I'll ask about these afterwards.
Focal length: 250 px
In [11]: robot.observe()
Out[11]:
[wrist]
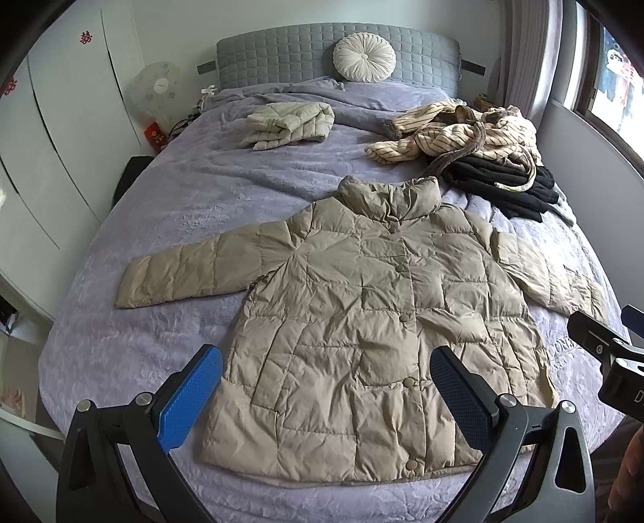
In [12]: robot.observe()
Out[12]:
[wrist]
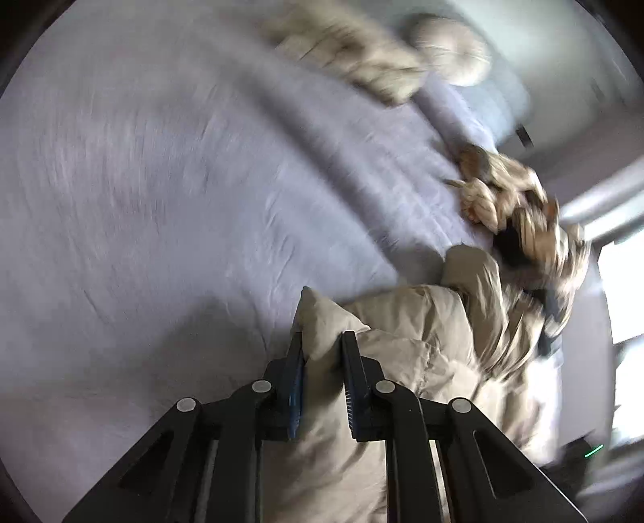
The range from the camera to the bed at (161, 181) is 14.3 centimetres.
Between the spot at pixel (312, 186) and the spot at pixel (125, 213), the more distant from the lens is the spot at pixel (312, 186).
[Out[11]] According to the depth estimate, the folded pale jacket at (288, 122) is 74.9 centimetres from the camera.
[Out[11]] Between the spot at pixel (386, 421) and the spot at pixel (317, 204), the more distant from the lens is the spot at pixel (317, 204).
